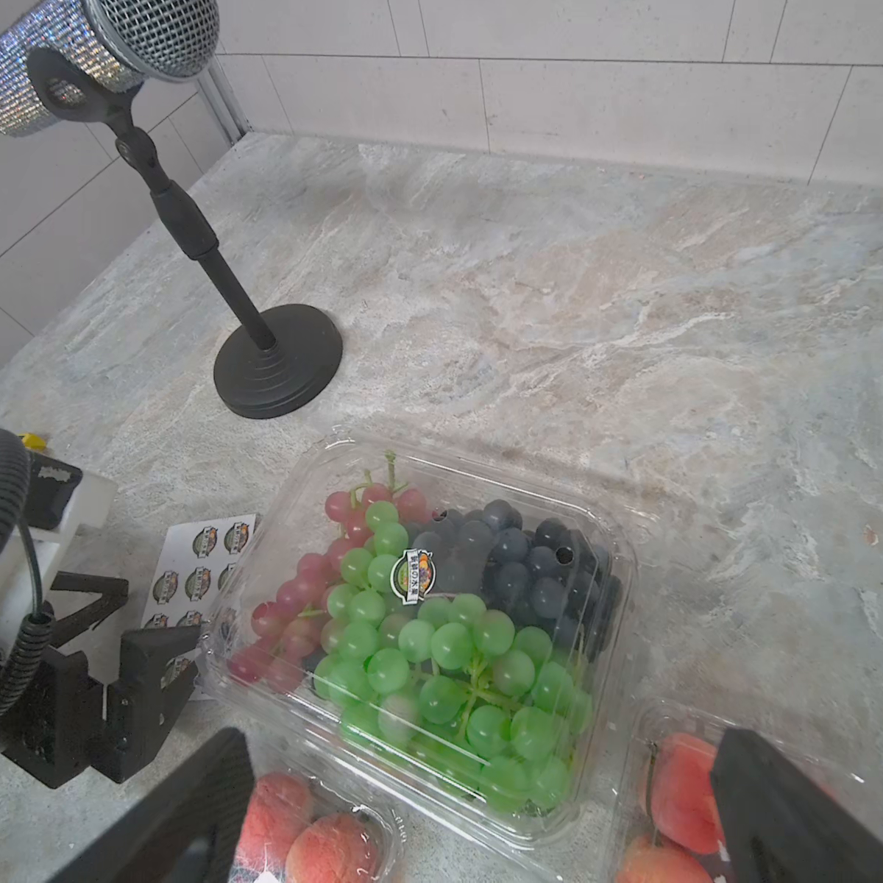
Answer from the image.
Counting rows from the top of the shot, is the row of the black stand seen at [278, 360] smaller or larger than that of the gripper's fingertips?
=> Smaller.
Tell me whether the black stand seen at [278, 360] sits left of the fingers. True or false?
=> True.
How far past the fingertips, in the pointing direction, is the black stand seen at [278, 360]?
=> 0.36 m.
